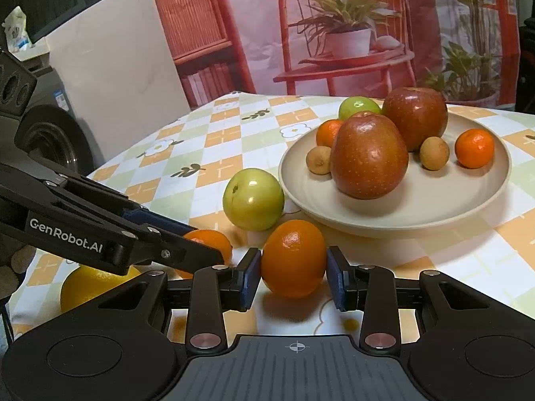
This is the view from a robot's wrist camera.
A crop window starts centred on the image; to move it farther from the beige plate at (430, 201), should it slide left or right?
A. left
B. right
A
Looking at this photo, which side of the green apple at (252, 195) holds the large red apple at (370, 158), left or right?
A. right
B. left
A
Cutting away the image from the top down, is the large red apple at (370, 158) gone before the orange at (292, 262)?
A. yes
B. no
A
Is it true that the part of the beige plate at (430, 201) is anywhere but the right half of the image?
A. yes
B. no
B
